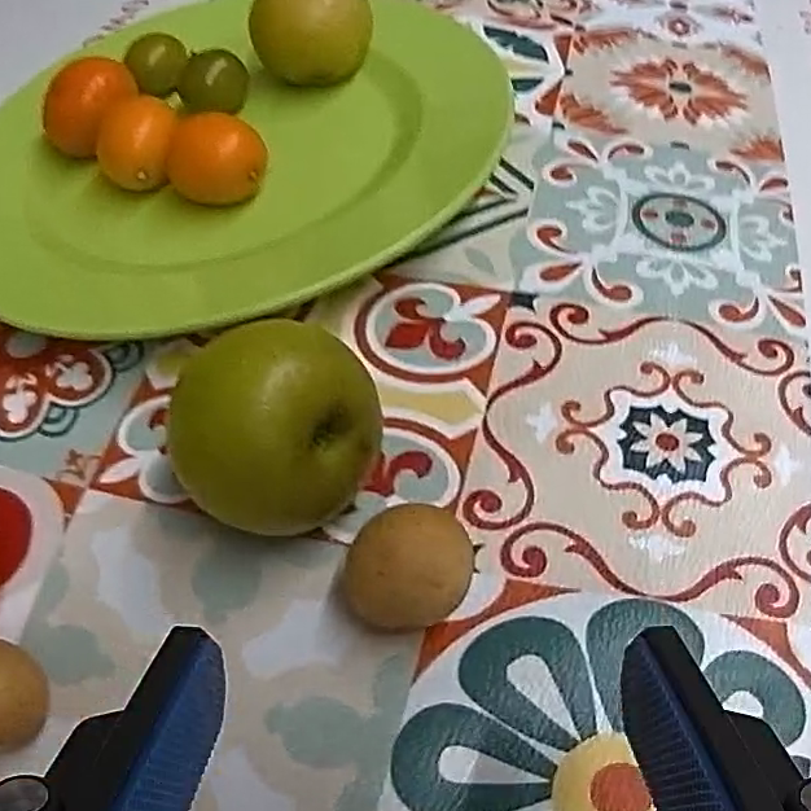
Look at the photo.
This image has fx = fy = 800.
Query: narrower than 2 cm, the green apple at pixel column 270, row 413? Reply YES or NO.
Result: NO
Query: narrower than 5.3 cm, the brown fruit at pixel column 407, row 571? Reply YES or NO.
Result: YES
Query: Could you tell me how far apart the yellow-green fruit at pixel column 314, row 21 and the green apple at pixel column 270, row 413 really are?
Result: about 19 cm
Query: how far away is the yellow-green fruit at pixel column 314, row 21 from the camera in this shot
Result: about 27 cm
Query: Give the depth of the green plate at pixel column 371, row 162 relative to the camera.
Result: about 27 cm
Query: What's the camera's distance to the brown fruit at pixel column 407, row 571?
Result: about 16 cm
